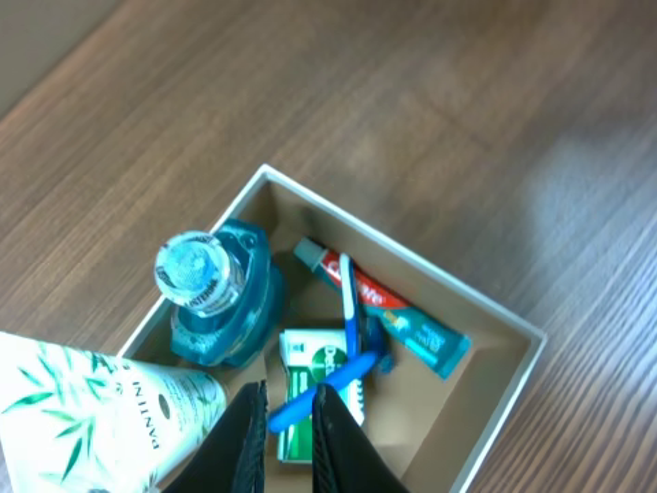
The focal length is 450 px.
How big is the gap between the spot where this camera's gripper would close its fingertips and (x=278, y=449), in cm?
22.8

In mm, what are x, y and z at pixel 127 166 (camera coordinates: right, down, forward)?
(-179, -71, 381)

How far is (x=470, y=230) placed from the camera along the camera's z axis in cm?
36.2

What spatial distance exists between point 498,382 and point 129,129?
358 mm

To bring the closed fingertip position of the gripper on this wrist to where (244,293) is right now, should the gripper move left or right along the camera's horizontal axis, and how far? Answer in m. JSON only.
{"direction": "left", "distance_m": 0.032}

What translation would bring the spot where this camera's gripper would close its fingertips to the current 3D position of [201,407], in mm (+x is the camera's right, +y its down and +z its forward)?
(-64, 59, 155)

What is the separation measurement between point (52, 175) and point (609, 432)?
1.600 feet

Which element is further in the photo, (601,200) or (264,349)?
(601,200)

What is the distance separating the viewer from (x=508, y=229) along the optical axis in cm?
36.2

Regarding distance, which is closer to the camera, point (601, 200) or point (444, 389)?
point (444, 389)

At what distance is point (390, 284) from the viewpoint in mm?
331

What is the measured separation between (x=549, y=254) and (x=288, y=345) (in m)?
0.214

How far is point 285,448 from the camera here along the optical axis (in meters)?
0.294

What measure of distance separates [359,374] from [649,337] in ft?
0.710

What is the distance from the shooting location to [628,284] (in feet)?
1.151

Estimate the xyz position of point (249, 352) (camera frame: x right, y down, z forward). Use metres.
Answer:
(-0.053, 0.071, 0.295)

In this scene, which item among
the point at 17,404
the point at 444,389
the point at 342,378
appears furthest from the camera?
the point at 444,389

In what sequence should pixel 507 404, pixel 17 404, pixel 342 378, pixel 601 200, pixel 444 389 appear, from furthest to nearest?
1. pixel 601 200
2. pixel 444 389
3. pixel 342 378
4. pixel 507 404
5. pixel 17 404

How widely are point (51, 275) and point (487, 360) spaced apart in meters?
0.347

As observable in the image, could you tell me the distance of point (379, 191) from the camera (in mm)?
372

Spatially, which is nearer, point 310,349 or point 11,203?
point 310,349

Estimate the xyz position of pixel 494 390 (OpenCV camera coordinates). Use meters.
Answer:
(0.093, 0.082, 0.259)

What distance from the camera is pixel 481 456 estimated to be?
0.224 metres

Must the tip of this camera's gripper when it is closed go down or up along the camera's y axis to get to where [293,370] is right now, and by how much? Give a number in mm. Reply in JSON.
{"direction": "down", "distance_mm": 52}

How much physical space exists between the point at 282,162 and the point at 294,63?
100mm

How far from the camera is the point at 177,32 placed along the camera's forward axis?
418 millimetres

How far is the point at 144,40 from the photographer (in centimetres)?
41.7
